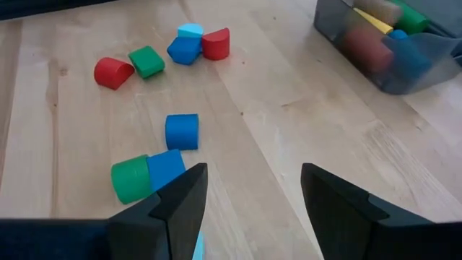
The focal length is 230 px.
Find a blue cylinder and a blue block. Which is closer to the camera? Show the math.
Blue cylinder: at (181, 131), depth ≈ 22.3 cm
Blue block: at (166, 167), depth ≈ 19.9 cm
Depths: 19.9 < 22.3
Answer: blue block
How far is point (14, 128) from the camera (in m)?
0.245
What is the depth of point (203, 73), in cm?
29.5
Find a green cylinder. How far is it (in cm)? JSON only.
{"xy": [130, 179], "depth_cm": 19.4}
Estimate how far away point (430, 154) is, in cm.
23.4
